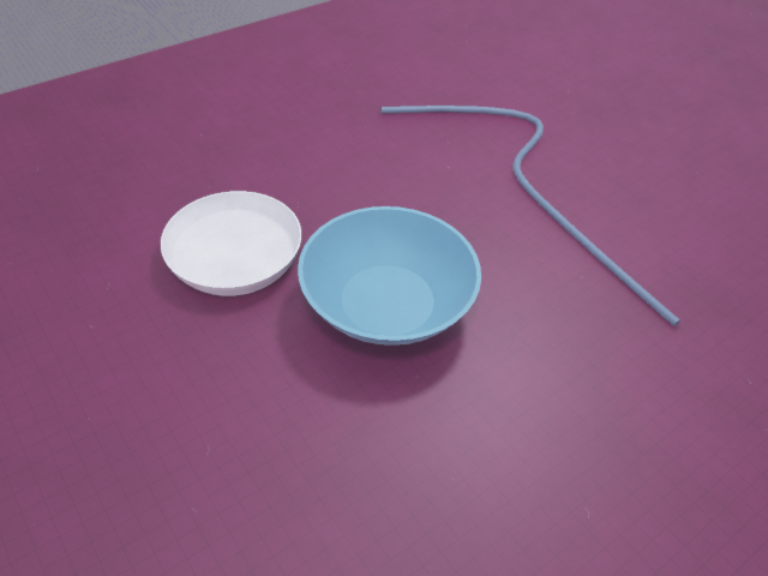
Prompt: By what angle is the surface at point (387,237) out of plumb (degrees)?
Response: 38

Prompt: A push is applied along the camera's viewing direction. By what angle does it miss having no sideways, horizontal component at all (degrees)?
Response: 42

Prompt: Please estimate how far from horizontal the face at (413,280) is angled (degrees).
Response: 1

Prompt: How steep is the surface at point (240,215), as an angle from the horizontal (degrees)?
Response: 2

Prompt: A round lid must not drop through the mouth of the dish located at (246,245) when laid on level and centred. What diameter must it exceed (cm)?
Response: 9.7

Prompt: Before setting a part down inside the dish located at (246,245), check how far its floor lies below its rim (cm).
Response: 1.3

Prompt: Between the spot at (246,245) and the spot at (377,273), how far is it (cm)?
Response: 9.9

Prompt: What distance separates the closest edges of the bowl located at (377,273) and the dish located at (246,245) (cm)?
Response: 1.8

